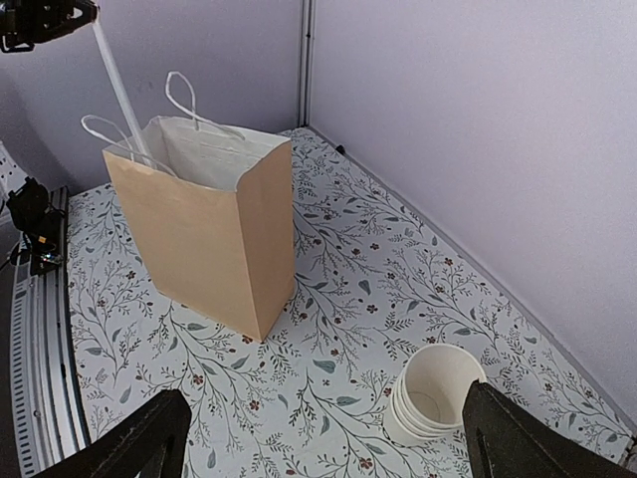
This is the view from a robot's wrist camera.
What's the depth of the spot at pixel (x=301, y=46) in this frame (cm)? Estimated at 87 centimetres.
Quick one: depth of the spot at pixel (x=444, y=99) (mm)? It's roughly 568 millimetres from the lens.
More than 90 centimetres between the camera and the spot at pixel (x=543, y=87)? no
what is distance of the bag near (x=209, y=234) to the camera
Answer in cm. About 34 centimetres from the camera.
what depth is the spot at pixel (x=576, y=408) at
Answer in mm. It's 389 millimetres away.
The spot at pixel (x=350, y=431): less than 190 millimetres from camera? no
